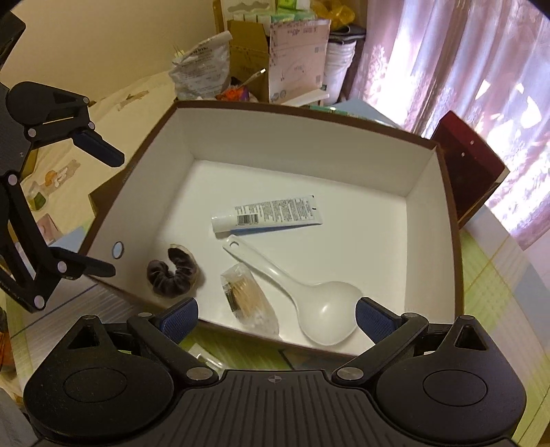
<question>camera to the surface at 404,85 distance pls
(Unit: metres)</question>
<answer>Roughly 1.038 m.</answer>
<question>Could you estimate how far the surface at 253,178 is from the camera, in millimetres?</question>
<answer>Roughly 358 mm.</answer>
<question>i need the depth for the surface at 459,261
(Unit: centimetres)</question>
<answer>Roughly 18.2 cm.</answer>
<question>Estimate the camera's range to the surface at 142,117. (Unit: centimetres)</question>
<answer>Roughly 94.5 cm.</answer>
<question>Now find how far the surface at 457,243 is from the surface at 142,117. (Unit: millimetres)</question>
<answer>Roughly 1195 mm.</answer>
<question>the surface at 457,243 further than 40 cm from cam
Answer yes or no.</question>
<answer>No.</answer>
